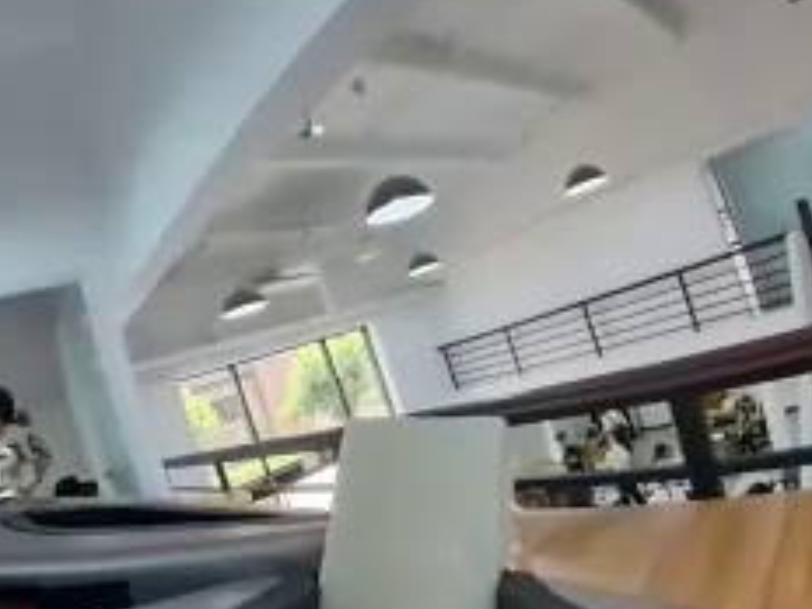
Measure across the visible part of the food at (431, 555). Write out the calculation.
Actual size ≈ 3.6 cm
Opposite edges: (327, 543), (504, 564)
Apparent size = √((504 - 327)² + (564 - 543)²) = 178 px
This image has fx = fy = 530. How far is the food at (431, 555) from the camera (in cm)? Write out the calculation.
Distance = focal length · actual size / apparent size = 530 · 3.6 / 178 = 10.7 cm
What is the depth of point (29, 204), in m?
2.893
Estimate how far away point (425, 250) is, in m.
7.204
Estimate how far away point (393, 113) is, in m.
4.697
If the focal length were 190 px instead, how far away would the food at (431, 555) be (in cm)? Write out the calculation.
Distance = focal length · actual size / apparent size = 190 · 3.6 / 178 = 3.8 cm
